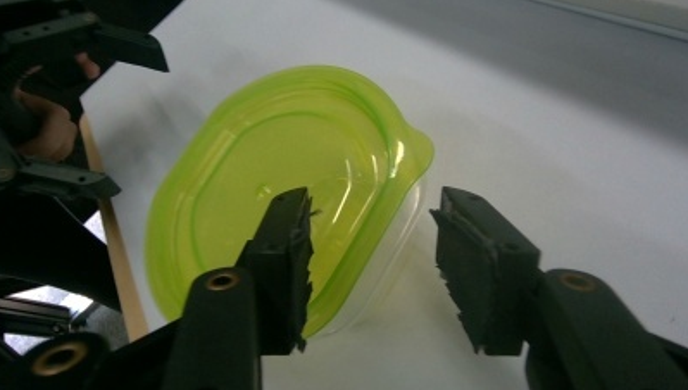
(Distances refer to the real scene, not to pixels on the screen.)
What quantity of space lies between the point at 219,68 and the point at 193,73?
0.100 feet

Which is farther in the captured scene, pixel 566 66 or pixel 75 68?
pixel 75 68

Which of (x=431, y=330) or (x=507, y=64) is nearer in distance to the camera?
(x=431, y=330)

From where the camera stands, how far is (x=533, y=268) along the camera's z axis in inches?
2.81

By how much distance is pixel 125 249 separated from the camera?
25.1 centimetres

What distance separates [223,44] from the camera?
310 mm

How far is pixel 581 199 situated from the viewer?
0.14 m

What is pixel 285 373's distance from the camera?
16.3 centimetres

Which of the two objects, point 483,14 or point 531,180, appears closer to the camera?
point 531,180

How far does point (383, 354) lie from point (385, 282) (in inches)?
1.13

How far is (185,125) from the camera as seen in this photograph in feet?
0.93

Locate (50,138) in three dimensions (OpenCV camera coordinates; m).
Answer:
(-0.192, -0.037, 0.242)

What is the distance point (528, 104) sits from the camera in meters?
0.17

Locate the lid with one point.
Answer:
(280,178)

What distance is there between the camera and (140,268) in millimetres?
236

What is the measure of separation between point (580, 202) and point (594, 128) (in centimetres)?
3.3

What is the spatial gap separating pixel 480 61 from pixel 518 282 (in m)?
0.15

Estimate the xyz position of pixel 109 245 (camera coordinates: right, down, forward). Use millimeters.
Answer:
(-165, 36, 261)
